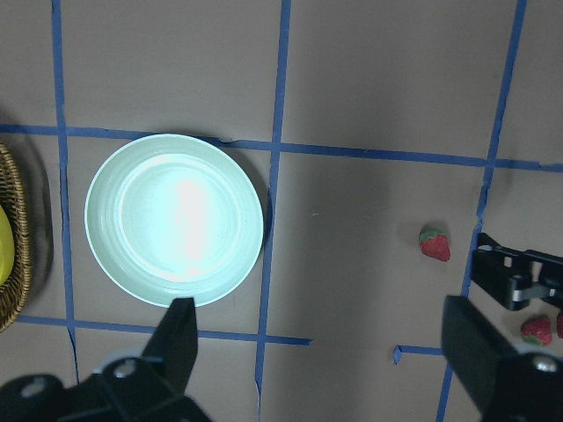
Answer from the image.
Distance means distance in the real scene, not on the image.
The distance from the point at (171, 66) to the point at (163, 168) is 4.3 inches.
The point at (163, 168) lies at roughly 17.8 inches from the camera.
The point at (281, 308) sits 19.6 inches from the camera.
